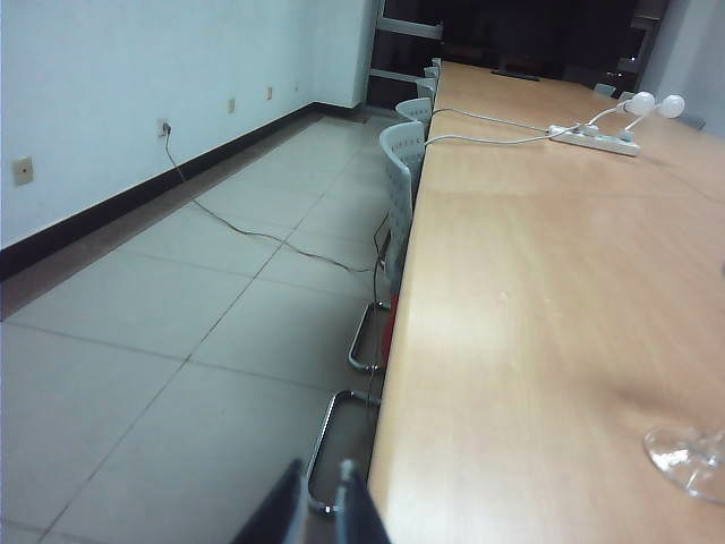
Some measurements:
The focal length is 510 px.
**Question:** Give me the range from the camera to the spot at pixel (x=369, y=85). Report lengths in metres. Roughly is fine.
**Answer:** about 6.64 metres

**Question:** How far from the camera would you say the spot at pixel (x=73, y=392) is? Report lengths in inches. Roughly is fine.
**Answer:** about 55 inches

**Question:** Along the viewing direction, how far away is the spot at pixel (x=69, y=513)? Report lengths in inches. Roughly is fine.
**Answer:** about 43 inches

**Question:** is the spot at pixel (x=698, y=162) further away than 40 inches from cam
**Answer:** yes

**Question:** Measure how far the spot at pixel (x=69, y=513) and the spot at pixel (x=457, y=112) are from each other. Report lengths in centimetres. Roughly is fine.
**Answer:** about 169 centimetres

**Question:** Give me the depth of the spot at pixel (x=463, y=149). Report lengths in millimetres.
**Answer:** about 1316 millimetres

